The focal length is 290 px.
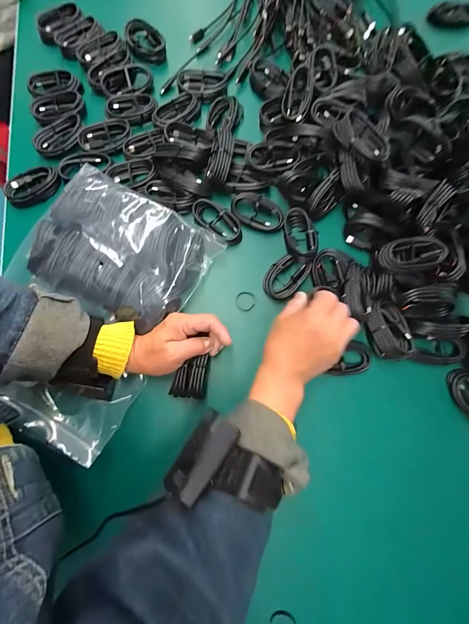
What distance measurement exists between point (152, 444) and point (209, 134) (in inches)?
16.96

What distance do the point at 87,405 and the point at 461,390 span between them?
1.515 feet

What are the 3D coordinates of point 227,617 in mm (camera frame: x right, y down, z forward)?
(-5, 203, 195)

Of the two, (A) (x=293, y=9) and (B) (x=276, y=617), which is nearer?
(B) (x=276, y=617)

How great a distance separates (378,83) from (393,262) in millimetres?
262

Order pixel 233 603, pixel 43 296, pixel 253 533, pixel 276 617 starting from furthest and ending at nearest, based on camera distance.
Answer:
1. pixel 276 617
2. pixel 43 296
3. pixel 253 533
4. pixel 233 603

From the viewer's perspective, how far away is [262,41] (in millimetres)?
441

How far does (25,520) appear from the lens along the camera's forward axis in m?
0.19

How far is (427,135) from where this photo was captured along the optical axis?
15.35 inches

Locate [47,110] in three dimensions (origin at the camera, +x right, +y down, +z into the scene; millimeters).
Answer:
(-271, -293, 426)

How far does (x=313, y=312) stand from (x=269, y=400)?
0.10m

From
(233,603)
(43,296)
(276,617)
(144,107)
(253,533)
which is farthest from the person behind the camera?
(144,107)

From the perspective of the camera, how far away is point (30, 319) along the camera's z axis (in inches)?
10.82

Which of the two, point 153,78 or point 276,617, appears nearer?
point 276,617

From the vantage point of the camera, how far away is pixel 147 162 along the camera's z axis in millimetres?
417

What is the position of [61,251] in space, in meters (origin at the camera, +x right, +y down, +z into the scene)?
(-0.211, -0.074, 0.358)

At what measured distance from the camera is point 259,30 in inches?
17.52

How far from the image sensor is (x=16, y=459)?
21.0 cm

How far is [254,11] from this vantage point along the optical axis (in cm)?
47.5

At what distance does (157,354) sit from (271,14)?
522 millimetres

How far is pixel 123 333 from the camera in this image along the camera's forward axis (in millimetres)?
329

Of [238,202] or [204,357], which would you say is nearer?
[204,357]

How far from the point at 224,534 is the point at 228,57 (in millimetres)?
623
